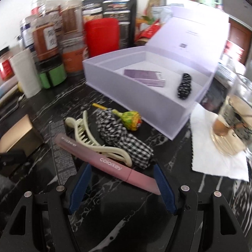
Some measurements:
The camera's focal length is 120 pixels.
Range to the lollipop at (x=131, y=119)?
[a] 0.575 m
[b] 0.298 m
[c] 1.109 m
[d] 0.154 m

[d] 0.154 m

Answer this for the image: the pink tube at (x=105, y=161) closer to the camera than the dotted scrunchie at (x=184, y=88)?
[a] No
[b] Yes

[b] Yes

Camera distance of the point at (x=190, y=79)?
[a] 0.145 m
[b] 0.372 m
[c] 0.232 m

[c] 0.232 m

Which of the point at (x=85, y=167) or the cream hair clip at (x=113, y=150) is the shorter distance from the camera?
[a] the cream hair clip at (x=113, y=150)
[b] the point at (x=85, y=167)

[b] the point at (x=85, y=167)

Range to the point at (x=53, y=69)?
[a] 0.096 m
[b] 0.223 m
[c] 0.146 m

[b] 0.223 m

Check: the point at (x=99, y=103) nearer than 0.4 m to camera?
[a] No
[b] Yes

[b] Yes

